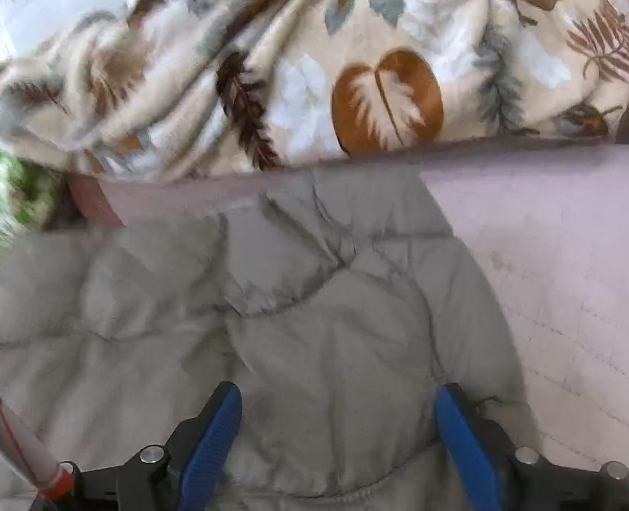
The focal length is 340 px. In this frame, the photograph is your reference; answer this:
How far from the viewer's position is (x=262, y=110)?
1.089 feet

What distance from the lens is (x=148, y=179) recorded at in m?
0.366

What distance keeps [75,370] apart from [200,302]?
82 millimetres

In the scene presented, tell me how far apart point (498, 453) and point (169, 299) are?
0.162m

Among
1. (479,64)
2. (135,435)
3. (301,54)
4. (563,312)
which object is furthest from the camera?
(301,54)

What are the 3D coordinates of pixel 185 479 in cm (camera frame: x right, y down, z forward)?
(-3.2, 5.1, 6.2)

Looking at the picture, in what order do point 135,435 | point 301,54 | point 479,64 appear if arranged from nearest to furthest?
1. point 135,435
2. point 479,64
3. point 301,54

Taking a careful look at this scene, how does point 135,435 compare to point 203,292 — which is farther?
point 203,292

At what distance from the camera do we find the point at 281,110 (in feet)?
1.081

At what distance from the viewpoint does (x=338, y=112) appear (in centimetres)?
31.8

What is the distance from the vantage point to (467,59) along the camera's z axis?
0.260 m

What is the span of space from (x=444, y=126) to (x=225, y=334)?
0.273 m

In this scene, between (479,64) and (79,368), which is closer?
(79,368)

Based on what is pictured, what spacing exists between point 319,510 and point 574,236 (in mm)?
304

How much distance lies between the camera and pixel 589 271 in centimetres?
21.5

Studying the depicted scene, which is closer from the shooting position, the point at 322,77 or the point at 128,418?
the point at 128,418

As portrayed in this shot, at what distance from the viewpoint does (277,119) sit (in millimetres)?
335

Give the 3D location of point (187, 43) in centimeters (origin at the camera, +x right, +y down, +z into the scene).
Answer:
(-14.9, -24.7, 31.1)

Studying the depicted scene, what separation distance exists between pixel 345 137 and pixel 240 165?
0.122m

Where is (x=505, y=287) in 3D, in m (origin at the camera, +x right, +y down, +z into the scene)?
(0.146, 0.022, 0.226)

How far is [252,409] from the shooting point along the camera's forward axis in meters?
0.124

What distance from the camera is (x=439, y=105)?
28.3 cm

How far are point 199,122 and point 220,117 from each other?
0.079ft
